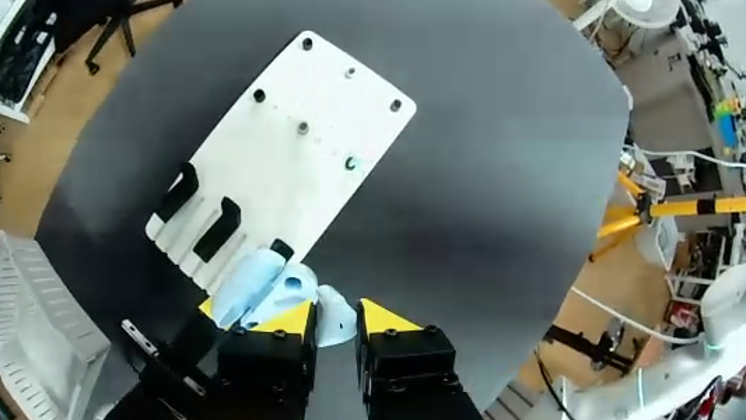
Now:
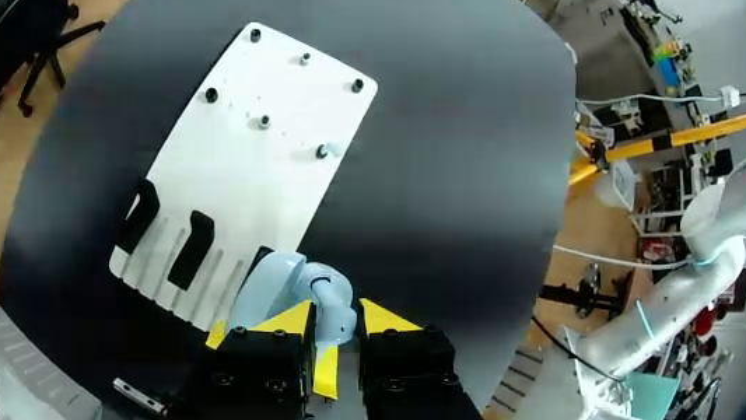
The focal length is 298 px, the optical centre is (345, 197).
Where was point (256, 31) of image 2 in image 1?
[309, 40]
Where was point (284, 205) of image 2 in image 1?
[308, 205]
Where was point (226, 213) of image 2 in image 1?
[255, 203]
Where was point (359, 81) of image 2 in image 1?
[397, 102]
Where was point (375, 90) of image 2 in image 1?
[413, 111]
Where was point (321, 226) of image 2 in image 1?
[339, 230]
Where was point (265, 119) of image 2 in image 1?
[303, 125]
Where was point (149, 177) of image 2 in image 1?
[191, 160]
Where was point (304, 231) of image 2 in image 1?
[322, 232]
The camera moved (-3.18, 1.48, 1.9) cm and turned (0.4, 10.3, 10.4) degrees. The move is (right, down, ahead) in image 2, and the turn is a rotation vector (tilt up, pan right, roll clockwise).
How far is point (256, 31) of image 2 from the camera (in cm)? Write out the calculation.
In image 1: (309, 40)
Lens distortion: too large to triangulate
Depth by eye ≈ 26.7 cm
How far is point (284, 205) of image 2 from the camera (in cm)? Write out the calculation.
In image 1: (308, 205)
Lens distortion: small
With the camera's turn undone = (308, 205) rotated by (-0.4, -10.3, -10.4) degrees = (254, 219)
Disparity in x = 254 - 284 = -30 px
Pixels from centre = 254 - 345 = -91 px
Depth = (focal length · move right - pixels from centre · move ahead) / disparity = (298 · (-3.18) - (-91) · 1.9) / (-30) = (-947.64 - (-172.9)) / (-30) = -774.74 / (-30) = 25.8 cm
